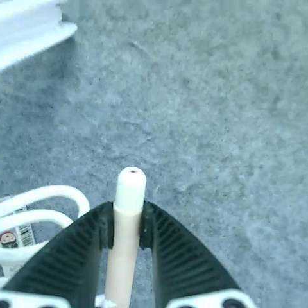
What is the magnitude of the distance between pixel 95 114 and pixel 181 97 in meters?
0.055

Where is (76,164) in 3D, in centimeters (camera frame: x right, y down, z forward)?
(-4.9, 0.6, 18.2)

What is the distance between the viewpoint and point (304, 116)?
0.573 ft

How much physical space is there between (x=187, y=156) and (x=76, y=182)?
0.237 feet

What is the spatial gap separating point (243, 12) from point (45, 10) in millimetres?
121

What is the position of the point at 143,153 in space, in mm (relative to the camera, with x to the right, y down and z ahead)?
(-6, 0, 179)

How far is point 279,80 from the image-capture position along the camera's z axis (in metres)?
0.175

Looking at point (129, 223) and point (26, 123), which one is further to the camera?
point (26, 123)

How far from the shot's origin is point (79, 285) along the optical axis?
0.266ft

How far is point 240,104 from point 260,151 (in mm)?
31

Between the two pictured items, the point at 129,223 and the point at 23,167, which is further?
the point at 23,167

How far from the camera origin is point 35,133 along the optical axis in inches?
7.21

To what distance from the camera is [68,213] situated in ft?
0.596

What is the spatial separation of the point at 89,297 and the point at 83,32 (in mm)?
155

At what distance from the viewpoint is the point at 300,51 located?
0.175 m

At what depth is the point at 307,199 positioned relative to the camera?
0.174 metres

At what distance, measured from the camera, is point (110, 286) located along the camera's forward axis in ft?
0.426

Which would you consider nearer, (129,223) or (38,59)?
(129,223)

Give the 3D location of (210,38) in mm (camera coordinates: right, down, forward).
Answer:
(34, -70, 177)

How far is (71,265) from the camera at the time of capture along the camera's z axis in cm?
8.8

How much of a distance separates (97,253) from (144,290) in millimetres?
95
